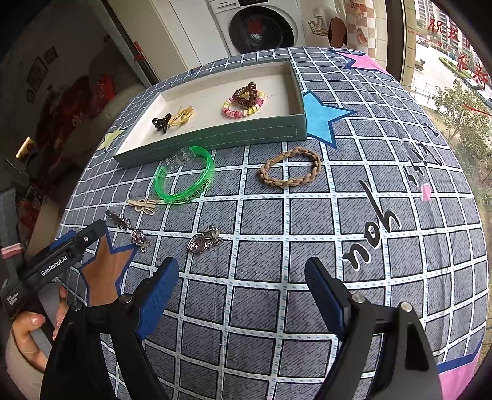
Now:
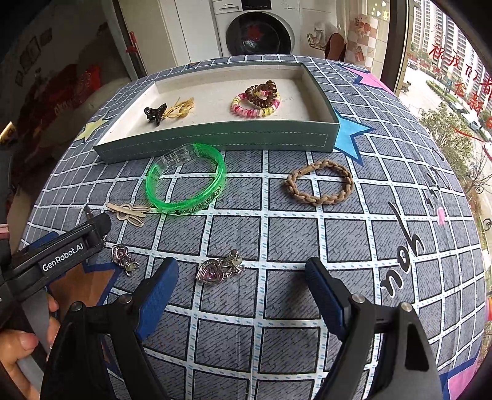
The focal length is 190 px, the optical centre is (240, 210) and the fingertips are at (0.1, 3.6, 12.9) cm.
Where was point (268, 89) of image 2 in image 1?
[249, 90]
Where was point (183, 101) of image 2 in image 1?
[184, 109]
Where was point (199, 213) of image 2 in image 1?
[193, 201]
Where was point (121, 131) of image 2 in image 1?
[135, 141]
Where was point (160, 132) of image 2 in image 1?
[166, 140]
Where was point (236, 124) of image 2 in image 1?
[222, 127]
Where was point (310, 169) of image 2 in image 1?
[282, 157]
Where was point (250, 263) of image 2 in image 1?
[227, 236]
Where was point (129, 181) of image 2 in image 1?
[144, 181]
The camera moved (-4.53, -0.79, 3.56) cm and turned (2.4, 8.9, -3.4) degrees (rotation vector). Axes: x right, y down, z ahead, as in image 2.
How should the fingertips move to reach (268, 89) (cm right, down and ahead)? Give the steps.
Same point in image 1: (249, 90)
Lens distortion: noticeable, but triangulation still works here
With the camera's turn undone = (249, 90) rotated by (-2.4, -8.9, 3.4) degrees = (226, 101)
Parallax in x = 226 − 268 = -42 px
Pixels from centre = 226 − 240 = -14 px
Depth = (focal length × move right − pixels from centre × move ahead) ÷ parallax = (190 × (-4.53) − (-14) × 3.56) ÷ (-42) = (-860.7 − (-49.84)) ÷ (-42) = -810.86 ÷ (-42) = 19.3 cm
Right of the camera ≈ 3.3 cm
Down from the camera ≈ -14.6 cm
From the fingertips = (right, down, depth) − fingertips = (3.3, -14.6, 19.3) − (0.1, 3.6, 12.9) = (3.2, -18.2, 6.4) cm
Is that point where the fingertips would close? no
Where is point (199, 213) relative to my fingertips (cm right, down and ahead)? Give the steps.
Same point in image 1: (193, 201)
Lens distortion: small
With the camera's turn undone = (193, 201) rotated by (-2.4, -8.9, 3.4) degrees = (161, 205)
Parallax in x = 161 − 199 = -38 px
Pixels from centre = 161 − 240 = -79 px
Depth = (focal length × move right − pixels from centre × move ahead) ÷ parallax = (190 × (-4.53) − (-79) × 3.56) ÷ (-38) = (-860.7 − (-281.24)) ÷ (-38) = -579.46 ÷ (-38) = 15.2 cm
Right of the camera = (x − centre x) × depth ÷ focal length = (199 − 240) × 15.2 ÷ 190 = -3.3 cm
Down from the camera = (y − centre y) × depth ÷ focal length = (213 − 210) × 15.2 ÷ 190 = 0.2 cm
From the fingertips = (right, down, depth) − fingertips = (-3.3, 0.2, 15.2) − (0.1, 3.6, 12.9) = (-3.4, -3.4, 2.3) cm
Is that point where the fingertips would close? no
